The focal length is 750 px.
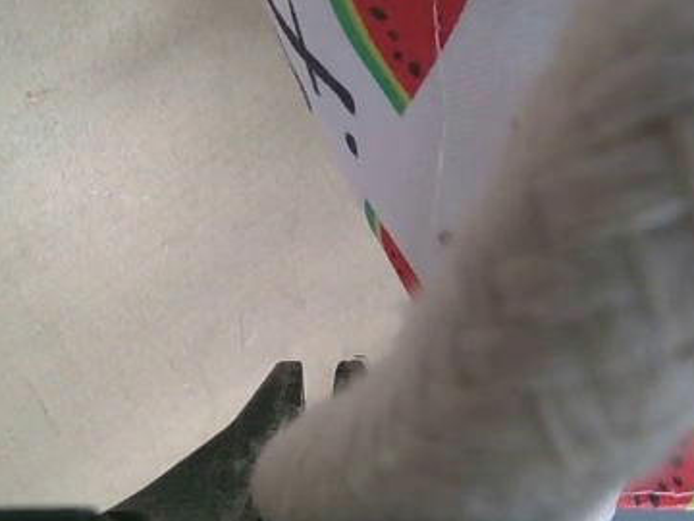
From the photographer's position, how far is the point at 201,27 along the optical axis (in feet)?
0.67

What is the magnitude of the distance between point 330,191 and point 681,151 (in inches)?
8.10

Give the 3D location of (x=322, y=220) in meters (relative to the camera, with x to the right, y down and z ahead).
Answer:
(-0.008, -0.014, 0.261)

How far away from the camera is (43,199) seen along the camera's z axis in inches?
8.41

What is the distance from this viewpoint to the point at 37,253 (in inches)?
8.78

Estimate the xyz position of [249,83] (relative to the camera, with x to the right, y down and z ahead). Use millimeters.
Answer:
(-28, -51, 219)

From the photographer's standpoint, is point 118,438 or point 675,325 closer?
point 675,325

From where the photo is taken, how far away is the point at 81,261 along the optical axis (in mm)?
231

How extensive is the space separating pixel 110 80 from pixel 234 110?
0.120ft

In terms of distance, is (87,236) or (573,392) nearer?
(573,392)

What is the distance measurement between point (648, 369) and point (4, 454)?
26.0 cm

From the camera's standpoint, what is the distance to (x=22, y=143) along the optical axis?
0.20 metres

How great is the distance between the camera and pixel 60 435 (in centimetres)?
27.0

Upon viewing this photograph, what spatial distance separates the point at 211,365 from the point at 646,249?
9.53 inches

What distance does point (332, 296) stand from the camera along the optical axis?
285mm

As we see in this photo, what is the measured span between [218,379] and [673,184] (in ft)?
0.82

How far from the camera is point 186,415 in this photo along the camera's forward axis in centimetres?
29.1

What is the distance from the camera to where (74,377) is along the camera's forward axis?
25.7 cm

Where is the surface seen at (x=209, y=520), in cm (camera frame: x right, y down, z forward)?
(-1.3, 2.5, 7.4)

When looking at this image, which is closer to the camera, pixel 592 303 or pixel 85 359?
pixel 592 303

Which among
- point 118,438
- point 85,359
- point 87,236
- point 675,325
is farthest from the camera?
point 118,438

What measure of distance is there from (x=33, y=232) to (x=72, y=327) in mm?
39

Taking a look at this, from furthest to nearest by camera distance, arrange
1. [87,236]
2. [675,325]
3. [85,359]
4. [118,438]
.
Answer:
[118,438], [85,359], [87,236], [675,325]
